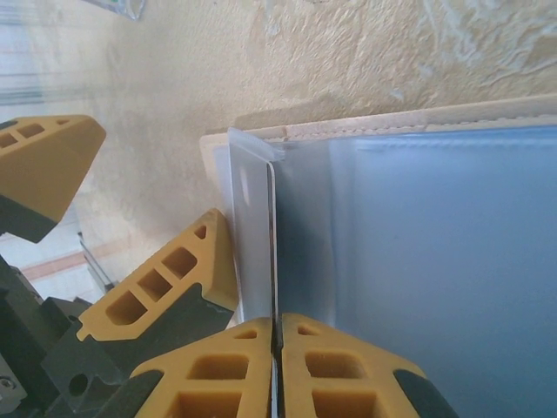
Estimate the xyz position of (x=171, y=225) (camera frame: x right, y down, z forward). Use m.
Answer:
(-0.066, 0.011, 0.215)

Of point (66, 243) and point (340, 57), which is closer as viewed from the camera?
point (340, 57)

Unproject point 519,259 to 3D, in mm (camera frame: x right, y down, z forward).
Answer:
(44, 9, 61)

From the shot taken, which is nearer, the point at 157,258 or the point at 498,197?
the point at 498,197

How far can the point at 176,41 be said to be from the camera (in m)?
0.147

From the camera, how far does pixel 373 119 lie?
0.081 meters

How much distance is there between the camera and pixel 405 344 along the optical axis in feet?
0.286

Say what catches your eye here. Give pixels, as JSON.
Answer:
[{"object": "thin card", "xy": [272, 252]}]

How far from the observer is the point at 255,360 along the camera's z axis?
68 millimetres

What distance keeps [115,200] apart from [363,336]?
11.30 inches

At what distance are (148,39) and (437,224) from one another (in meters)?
0.163

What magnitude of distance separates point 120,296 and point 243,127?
72 mm

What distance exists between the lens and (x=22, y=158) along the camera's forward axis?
0.164 metres

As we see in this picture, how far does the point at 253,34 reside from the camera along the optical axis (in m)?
0.107

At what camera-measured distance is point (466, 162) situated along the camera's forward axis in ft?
0.211

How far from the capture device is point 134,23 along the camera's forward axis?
0.577ft

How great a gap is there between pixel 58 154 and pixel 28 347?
0.314 feet

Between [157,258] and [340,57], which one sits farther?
[157,258]
